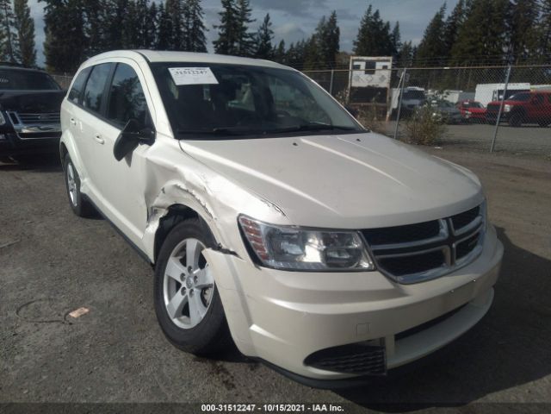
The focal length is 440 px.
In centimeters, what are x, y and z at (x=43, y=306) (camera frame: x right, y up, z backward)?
(-164, -70, -312)

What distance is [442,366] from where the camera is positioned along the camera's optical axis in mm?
2557

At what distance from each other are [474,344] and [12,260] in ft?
12.4

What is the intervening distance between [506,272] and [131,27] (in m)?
64.5

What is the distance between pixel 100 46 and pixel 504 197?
203ft

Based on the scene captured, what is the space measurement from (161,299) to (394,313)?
1.45 meters

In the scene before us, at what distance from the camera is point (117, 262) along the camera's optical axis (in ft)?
12.7

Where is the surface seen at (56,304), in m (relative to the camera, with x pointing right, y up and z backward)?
(-1.56, -0.70, -3.14)

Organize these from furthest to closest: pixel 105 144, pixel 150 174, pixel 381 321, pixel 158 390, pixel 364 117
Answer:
pixel 364 117 > pixel 105 144 > pixel 150 174 > pixel 158 390 > pixel 381 321

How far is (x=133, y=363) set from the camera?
8.26ft

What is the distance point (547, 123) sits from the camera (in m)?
18.0

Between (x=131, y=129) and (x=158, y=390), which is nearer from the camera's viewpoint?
(x=158, y=390)

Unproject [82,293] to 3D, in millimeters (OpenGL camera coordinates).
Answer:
(-1458, -653, -3322)

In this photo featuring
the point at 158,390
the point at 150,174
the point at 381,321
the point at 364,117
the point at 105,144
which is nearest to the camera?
the point at 381,321

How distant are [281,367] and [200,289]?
682 mm

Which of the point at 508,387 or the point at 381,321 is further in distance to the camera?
the point at 508,387

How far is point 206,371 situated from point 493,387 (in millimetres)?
1578

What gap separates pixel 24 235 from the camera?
4.47 metres

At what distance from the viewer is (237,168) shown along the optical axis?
2.38 m

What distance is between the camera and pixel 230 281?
2.07 meters

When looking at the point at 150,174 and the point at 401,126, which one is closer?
the point at 150,174

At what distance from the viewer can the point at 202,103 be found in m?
3.14

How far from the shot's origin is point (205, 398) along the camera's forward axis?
2260mm
